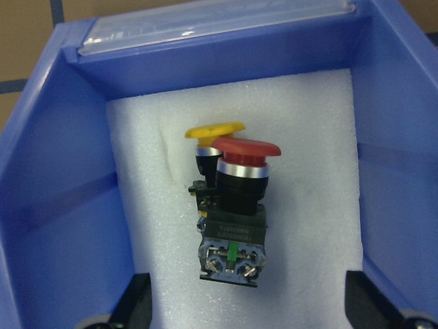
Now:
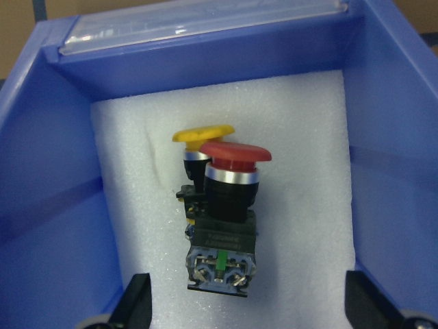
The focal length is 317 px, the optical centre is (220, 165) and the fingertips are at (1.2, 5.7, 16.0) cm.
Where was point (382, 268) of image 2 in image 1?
[389, 262]
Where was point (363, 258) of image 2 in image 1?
[371, 252]
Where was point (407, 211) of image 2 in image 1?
[413, 205]
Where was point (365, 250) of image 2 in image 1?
[373, 245]
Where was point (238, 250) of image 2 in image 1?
[249, 241]
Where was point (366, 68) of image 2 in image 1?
[374, 67]
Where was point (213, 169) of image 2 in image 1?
[225, 164]
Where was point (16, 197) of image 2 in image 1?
[36, 190]
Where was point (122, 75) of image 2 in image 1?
[137, 75]
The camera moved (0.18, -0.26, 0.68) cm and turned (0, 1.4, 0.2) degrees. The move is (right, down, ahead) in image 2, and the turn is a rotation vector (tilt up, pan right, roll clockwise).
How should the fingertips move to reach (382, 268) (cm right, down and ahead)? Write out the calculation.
In image 1: (389, 262)
Lens distortion: small
With the camera's turn undone = (389, 262) rotated by (0, -1.4, -0.2) degrees = (380, 260)
Shift in y = 260 − 268 = -8 px, too small to triangulate
Depth ≈ 18.5 cm
Right of the camera = (x − centre x) × depth / focal length = (382 − 220) × 18.5 / 317 = 9.5 cm
Down from the camera = (y − centre y) × depth / focal length = (268 − 165) × 18.5 / 317 = 6.0 cm
From the fingertips = (right, down, depth) − fingertips = (9.5, 6.0, 18.5) − (1.2, 5.7, 16.0) = (8.3, 0.3, 2.5) cm
Would closing now pinch that exact spot? no
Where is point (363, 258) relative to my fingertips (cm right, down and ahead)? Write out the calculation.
In image 1: (371, 252)
Lens distortion: small
With the camera's turn undone = (371, 252) rotated by (0, -1.4, -0.2) degrees = (362, 251)
Shift in y = 251 − 258 = -7 px, too small to triangulate
Depth ≈ 21.1 cm
Right of the camera = (x − centre x) × depth / focal length = (363 − 220) × 21.1 / 317 = 9.5 cm
Down from the camera = (y − centre y) × depth / focal length = (258 − 165) × 21.1 / 317 = 6.2 cm
From the fingertips = (right, down, depth) − fingertips = (9.5, 6.2, 21.1) − (1.2, 5.7, 16.0) = (8.3, 0.5, 5.1) cm
Would closing now pinch that exact spot? no
